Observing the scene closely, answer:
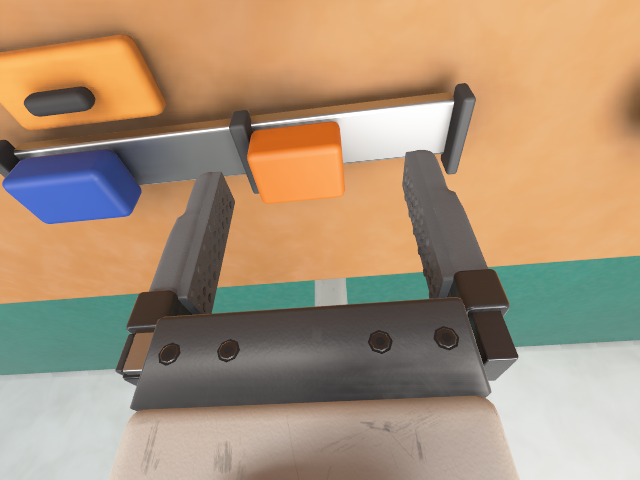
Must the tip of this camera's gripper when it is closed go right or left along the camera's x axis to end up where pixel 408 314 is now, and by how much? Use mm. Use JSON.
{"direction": "right", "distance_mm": 21}

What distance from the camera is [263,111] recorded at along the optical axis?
0.296 metres

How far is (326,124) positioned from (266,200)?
0.082 m

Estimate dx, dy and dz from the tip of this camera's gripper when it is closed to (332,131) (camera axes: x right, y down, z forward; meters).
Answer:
(0.012, -0.061, 0.128)

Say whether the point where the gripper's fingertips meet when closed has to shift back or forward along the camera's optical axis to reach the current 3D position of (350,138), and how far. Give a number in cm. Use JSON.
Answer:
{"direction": "forward", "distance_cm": 16.2}

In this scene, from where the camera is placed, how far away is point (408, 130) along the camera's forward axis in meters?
0.284

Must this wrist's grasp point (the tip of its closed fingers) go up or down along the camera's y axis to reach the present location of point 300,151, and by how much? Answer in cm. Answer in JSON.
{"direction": "up", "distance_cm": 4.3}

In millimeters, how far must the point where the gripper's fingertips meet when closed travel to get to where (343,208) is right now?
271

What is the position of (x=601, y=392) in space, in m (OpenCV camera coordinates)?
(2.411, 1.306, 2.779)

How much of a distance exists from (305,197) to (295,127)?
0.058 meters

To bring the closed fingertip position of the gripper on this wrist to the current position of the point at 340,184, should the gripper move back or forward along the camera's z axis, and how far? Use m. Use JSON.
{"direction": "forward", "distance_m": 0.144}

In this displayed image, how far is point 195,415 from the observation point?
60mm

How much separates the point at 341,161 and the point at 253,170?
7.0 centimetres

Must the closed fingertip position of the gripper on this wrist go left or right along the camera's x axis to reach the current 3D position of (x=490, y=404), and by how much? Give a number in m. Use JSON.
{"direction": "right", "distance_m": 0.032}

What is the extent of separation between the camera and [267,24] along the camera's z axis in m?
0.242

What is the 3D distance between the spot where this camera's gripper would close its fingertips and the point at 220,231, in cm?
4.1

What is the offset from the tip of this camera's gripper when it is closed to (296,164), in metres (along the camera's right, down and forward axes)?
(-0.016, -0.035, 0.126)

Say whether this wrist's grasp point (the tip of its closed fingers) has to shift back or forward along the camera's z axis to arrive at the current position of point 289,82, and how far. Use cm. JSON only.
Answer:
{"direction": "forward", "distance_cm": 14.8}

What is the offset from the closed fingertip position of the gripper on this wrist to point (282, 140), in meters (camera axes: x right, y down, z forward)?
(-0.027, -0.054, 0.128)

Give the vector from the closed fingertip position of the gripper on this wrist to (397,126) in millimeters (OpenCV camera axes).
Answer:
(69, -74, 153)
